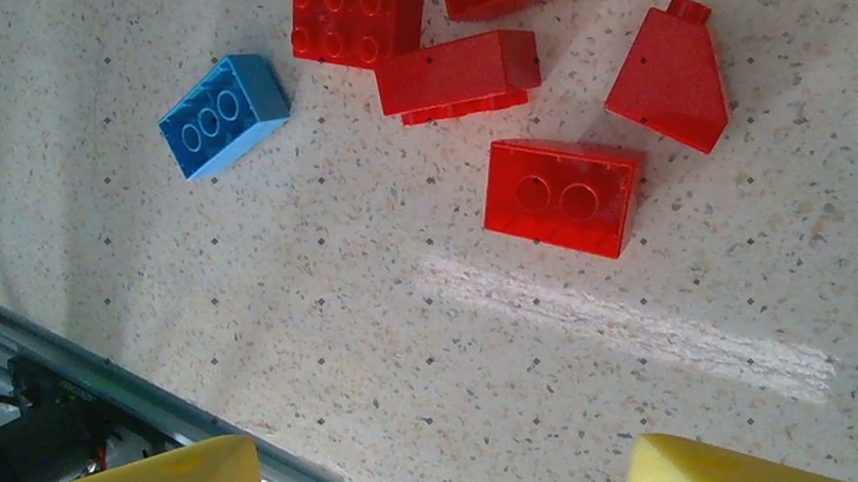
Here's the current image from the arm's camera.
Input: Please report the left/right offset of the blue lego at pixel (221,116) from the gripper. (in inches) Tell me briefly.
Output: Probably 3.9 in left.
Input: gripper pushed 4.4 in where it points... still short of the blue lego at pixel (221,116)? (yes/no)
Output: Yes.
